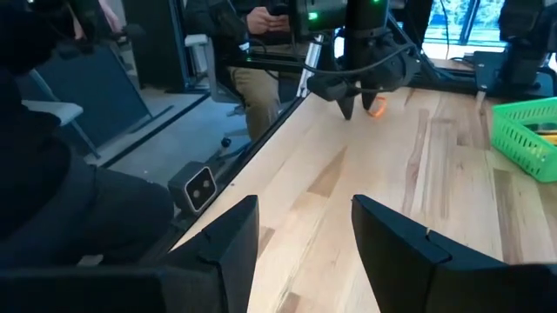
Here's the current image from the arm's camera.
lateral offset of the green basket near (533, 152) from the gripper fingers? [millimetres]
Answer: 294 millimetres right.
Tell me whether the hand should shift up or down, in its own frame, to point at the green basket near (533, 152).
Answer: Down.
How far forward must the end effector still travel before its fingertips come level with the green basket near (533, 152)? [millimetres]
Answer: Approximately 226 millimetres.
